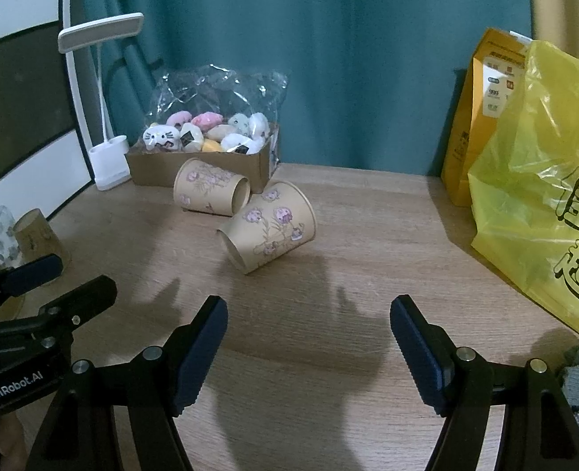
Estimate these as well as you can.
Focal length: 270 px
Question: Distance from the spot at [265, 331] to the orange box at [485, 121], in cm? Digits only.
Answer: 34.7

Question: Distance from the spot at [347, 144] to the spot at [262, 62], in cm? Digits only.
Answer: 19.9

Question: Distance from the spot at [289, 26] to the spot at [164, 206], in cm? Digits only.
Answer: 33.4

